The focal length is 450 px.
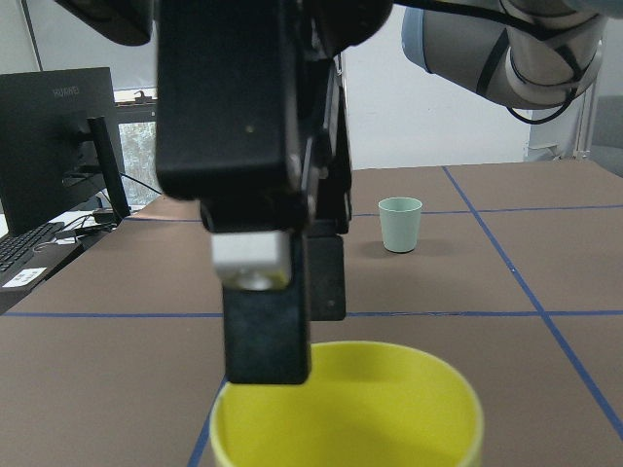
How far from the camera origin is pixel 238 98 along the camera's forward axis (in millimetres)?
91

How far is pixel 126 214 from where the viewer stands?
3.864 ft

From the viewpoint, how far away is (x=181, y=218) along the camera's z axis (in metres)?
1.06

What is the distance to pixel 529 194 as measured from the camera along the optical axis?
1.06 metres

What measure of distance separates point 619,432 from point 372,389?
0.40m

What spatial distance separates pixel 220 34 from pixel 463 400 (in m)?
0.12

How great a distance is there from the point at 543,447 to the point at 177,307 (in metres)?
0.50

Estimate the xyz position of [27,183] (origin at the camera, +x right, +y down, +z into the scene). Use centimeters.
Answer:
(-59.1, -10.8, 93.8)

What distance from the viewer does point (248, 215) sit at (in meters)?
0.10

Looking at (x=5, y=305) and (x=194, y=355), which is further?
(x=5, y=305)

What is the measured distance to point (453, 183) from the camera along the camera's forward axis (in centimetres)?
118.0

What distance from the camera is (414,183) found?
1.20m

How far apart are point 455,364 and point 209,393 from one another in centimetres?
28.4

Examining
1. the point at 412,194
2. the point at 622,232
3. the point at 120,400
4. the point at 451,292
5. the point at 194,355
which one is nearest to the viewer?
the point at 120,400

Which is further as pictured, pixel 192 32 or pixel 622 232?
pixel 622 232

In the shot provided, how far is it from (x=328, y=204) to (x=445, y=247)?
2.193 ft

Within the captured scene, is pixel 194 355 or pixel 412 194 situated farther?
pixel 412 194

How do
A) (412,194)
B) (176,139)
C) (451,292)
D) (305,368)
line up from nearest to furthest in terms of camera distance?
(176,139) < (305,368) < (451,292) < (412,194)

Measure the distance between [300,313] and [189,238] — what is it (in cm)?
86.1

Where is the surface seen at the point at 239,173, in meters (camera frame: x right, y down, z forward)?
(-0.014, -0.012, 0.090)

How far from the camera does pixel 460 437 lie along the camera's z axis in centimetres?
14.5

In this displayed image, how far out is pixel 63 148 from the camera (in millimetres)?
1053

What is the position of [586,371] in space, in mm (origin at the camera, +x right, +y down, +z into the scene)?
(307, 152, 502)
